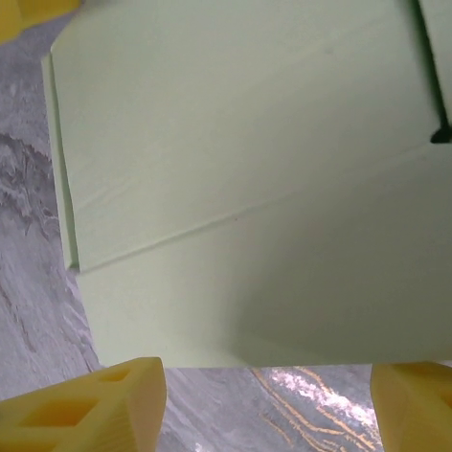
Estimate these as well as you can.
Forward distance along the tool axis, fingertips to the paper box at 265,211? Use mm.

22 millimetres

Is the gripper pointing at the paper box at 265,211 tightly enough, meaning within 20 millimetres? Reply YES or NO.

NO

